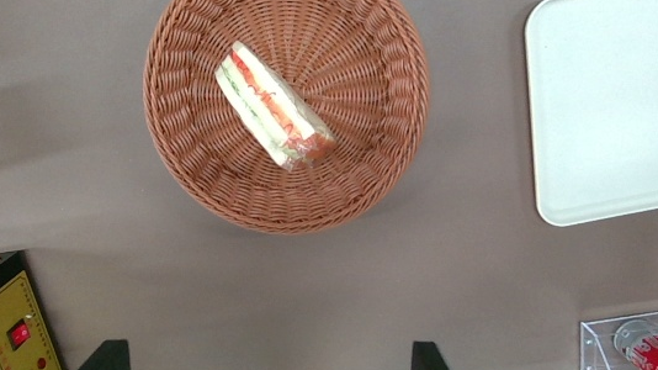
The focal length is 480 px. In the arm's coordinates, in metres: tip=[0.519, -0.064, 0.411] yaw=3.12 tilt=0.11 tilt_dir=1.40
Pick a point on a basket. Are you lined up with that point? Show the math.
Basket: pixel (191, 141)
Where the gripper would land: (303, 145)
Gap right in the image ≈ -0.124 m
Gap up in the image ≈ 0.009 m
Image right, in the arm's axes = (cos(yaw), sin(yaw)) = (cos(3.12), sin(3.12)) = (-1.000, 0.022)
Image up, in the arm's axes = (-sin(yaw), cos(yaw)) = (-0.022, -1.000)
Move = gap right · image right + gap up · image up = -0.124 · (-1.000, 0.022) + 0.009 · (-0.022, -1.000) = (0.124, -0.012) m
New position = tip + move = (0.519, -0.064) + (0.124, -0.012) = (0.643, -0.076) m
Distance to move = √(0.124² + (-0.012)²) = 0.125 m
Lined up (within 0.02 m)? 0.125 ≥ 0.02, so no
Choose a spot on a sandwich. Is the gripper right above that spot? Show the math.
Sandwich: pixel (272, 120)
Where the gripper would land: (303, 145)
Gap right in the image ≈ -0.025 m
Gap up in the image ≈ 0.041 m
Image right, in the arm's axes = (cos(yaw), sin(yaw)) = (cos(3.12), sin(3.12)) = (-1.000, 0.022)
Image up, in the arm's axes = (-sin(yaw), cos(yaw)) = (-0.022, -1.000)
Move = gap right · image right + gap up · image up = -0.025 · (-1.000, 0.022) + 0.041 · (-0.022, -1.000) = (0.024, -0.042) m
New position = tip + move = (0.519, -0.064) + (0.024, -0.042) = (0.543, -0.106) m
Distance to move = √(0.024² + (-0.042)²) = 0.048 m
Lined up (within 0.02 m)? 0.048 ≥ 0.02, so no
